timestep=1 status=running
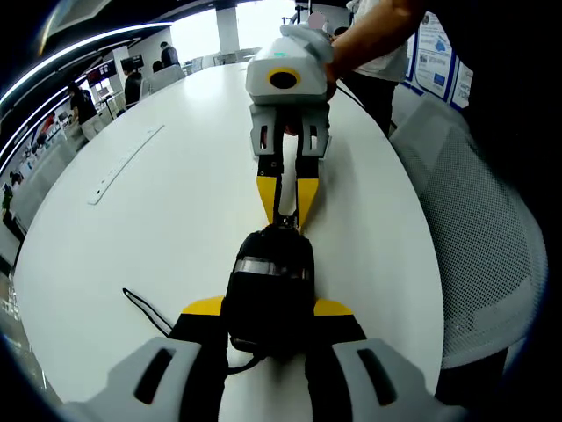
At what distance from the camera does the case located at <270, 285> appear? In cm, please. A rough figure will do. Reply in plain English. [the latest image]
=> Somewhere near 8 centimeters.
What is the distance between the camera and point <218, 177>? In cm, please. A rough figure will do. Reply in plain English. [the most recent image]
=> Its depth is about 26 centimeters.
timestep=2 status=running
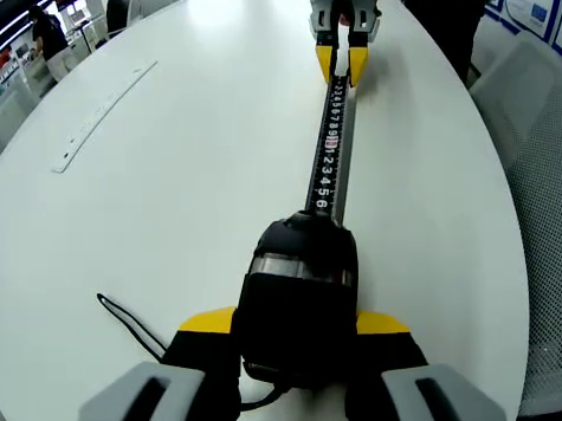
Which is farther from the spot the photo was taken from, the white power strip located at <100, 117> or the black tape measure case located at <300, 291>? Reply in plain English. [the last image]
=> the white power strip
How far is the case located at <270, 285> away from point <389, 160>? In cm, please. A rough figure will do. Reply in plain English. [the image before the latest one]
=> The distance is about 32 centimeters.
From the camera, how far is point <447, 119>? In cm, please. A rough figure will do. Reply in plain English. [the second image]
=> Estimated at 24 centimeters.
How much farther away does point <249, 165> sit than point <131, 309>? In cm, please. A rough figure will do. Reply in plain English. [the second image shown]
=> Roughly 6 centimeters.
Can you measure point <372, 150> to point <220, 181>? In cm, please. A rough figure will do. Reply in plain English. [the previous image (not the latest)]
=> Roughly 28 centimeters in a straight line.
